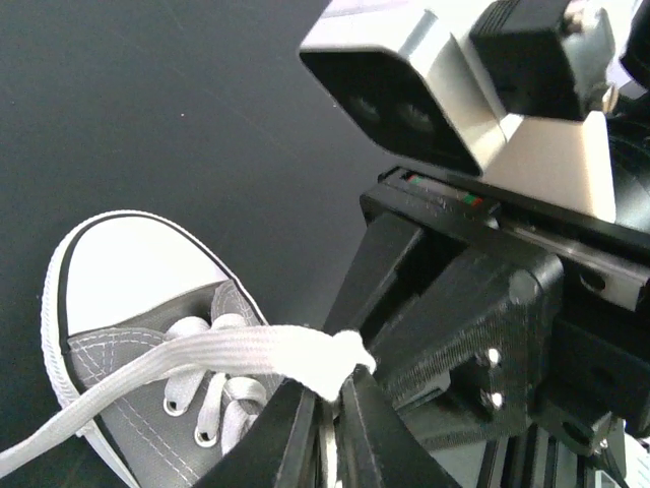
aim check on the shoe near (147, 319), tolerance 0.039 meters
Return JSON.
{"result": false}
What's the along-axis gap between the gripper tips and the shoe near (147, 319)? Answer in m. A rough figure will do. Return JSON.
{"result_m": 0.06}
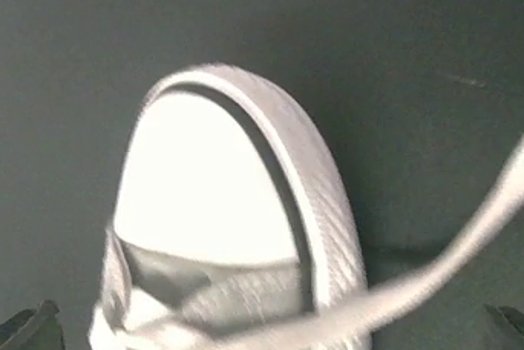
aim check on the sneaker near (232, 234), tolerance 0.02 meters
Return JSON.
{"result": false}
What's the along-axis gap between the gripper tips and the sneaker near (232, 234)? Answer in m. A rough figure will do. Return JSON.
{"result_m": 0.07}
